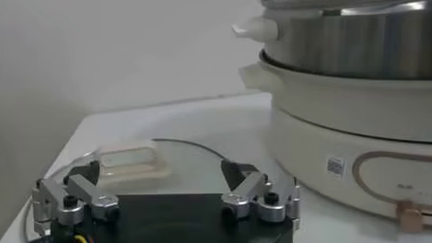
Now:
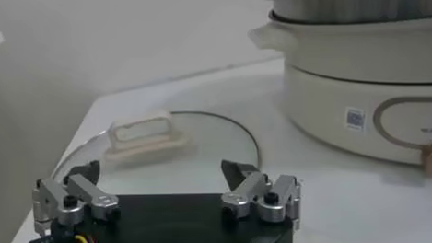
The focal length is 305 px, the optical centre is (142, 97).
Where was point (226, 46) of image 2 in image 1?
[217, 76]
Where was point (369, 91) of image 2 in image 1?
[350, 142]
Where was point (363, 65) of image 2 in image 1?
[345, 116]
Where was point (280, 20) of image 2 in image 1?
[269, 62]
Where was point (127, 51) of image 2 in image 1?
[120, 72]
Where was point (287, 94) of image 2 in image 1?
[273, 133]
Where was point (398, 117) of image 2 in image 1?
[376, 170]
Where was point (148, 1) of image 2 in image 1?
[145, 25]
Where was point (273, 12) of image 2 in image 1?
[263, 52]
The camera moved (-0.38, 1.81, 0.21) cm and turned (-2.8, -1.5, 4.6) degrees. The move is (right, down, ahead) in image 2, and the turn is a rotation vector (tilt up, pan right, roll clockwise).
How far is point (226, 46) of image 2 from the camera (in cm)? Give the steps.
Same point in image 1: (217, 76)
Lens distortion: small
Corrected for the turn = (217, 76) rotated by (2.8, 1.5, -4.6) degrees = (223, 54)
Disparity in y = 54 − 46 = 8 px, too small to triangulate
Depth ≈ 68.8 cm
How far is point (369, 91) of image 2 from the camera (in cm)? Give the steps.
Same point in image 1: (350, 142)
Lens distortion: small
Corrected for the turn = (350, 142) rotated by (2.8, 1.5, -4.6) degrees = (363, 110)
Disparity in y = 110 − 91 = 19 px
Pixels from centre = 110 − 97 = 13 px
Depth = (focal length × move down − pixels from centre × move ahead) / disparity = (305 × 1.81 − 13 × 0.21) / 19 = (552.05 − 2.73) / 19 = 549.32 / 19 = 28.9 cm
